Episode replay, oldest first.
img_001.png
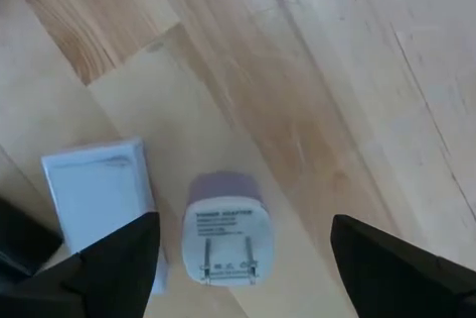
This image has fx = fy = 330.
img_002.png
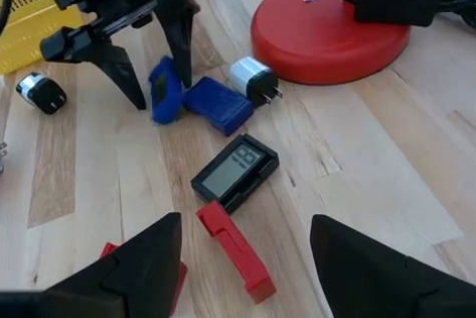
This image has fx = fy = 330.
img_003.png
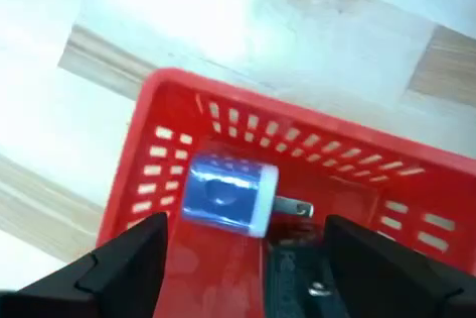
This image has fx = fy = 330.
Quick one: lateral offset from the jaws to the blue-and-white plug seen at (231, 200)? Roughly 0.5 cm left.
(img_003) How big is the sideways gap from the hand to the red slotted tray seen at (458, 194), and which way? I'd say 6.5 cm right.
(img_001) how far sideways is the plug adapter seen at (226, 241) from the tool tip Probably 0.8 cm left.
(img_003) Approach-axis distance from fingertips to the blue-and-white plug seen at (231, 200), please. About 0.9 cm.
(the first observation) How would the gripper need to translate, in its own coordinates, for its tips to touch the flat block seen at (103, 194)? About 5.3 cm left, 0.5 cm up and 1.5 cm forward.
